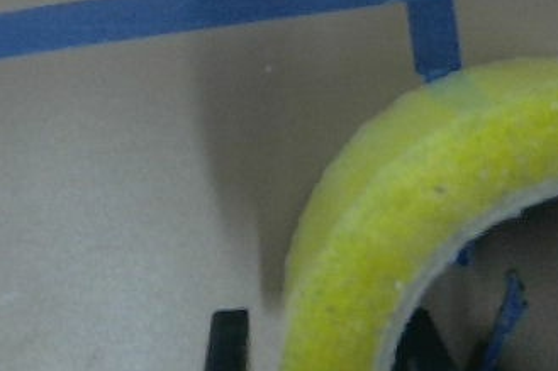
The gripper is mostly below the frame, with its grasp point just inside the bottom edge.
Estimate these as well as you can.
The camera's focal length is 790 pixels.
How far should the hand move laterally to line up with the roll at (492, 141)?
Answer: Right 2.3 centimeters
